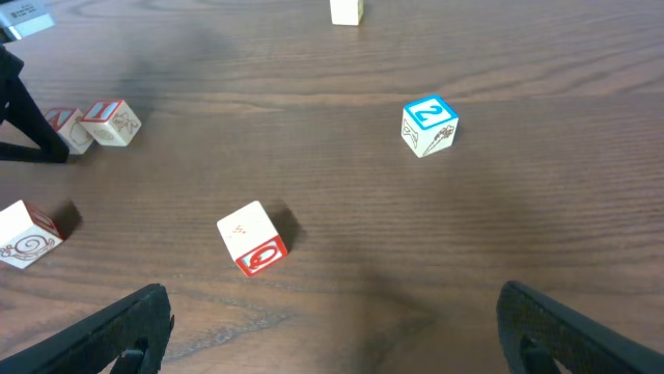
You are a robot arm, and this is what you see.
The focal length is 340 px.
What's the distance to the swirl drawing at (33, 245) from the camera position?
(A) 13.2 cm (B) 41.5 cm (C) 7.4 cm (D) 23.4 cm
(D)

What's the distance to the white cube at (430, 123) from the camera position?
(A) 44.4 cm (B) 23.7 cm
(B)

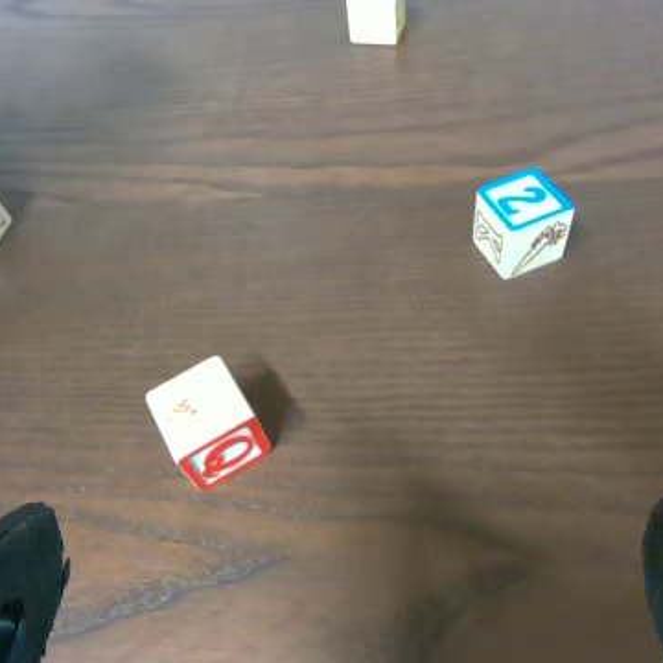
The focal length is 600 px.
What's the distance to the white cube at (523, 214) from the camera position?
(A) 11.6 cm (B) 5.7 cm (C) 23.8 cm (D) 2.8 cm
(C)

What's the distance to the block at (205, 417) from the camera position?
(A) 20.6 cm (B) 10.1 cm (C) 41.8 cm (D) 5.0 cm
(A)

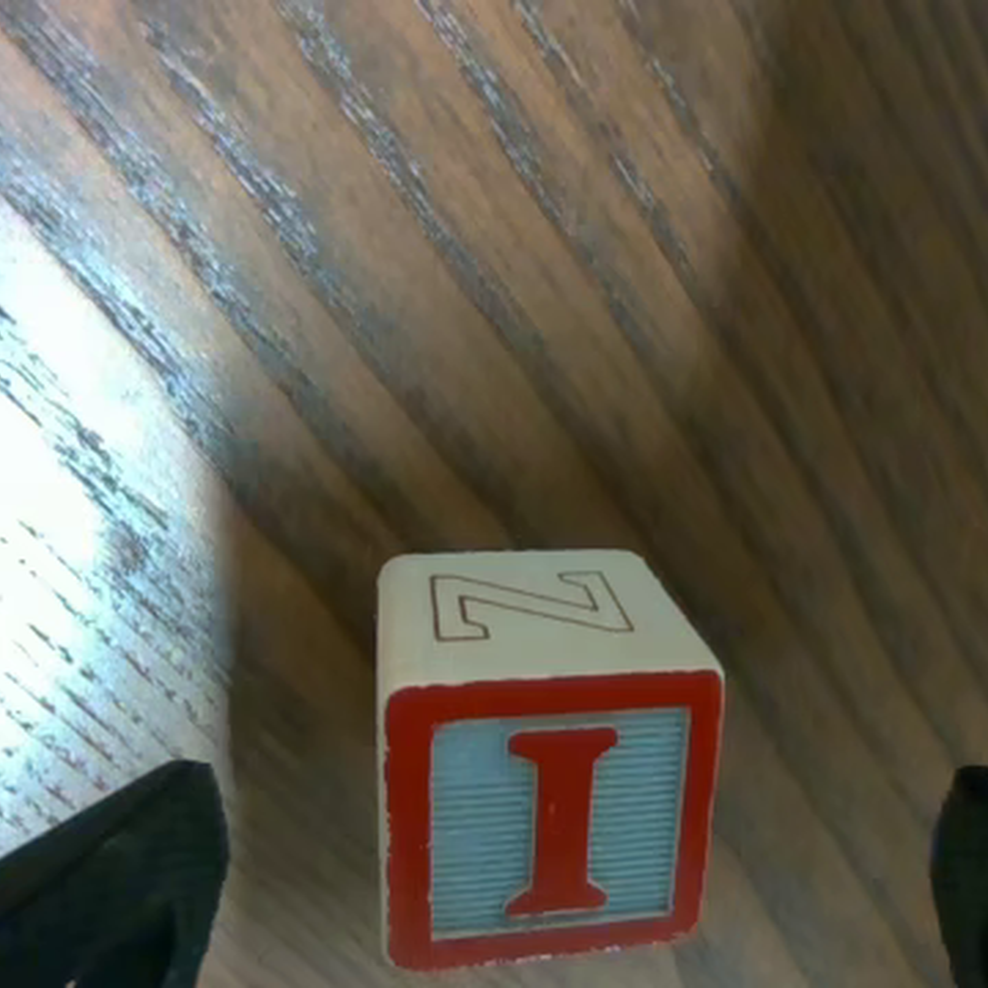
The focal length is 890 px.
What's the distance to the block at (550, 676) from the camera position?
(A) 7.6 cm (B) 4.4 cm
(A)

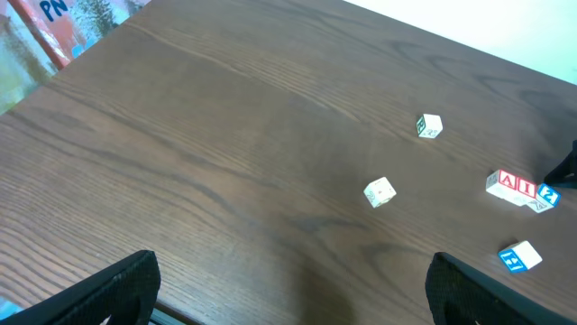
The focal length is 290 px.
What's the distance to the block at (519, 256) from the camera position?
(A) 39.6 cm (B) 65.4 cm
(A)

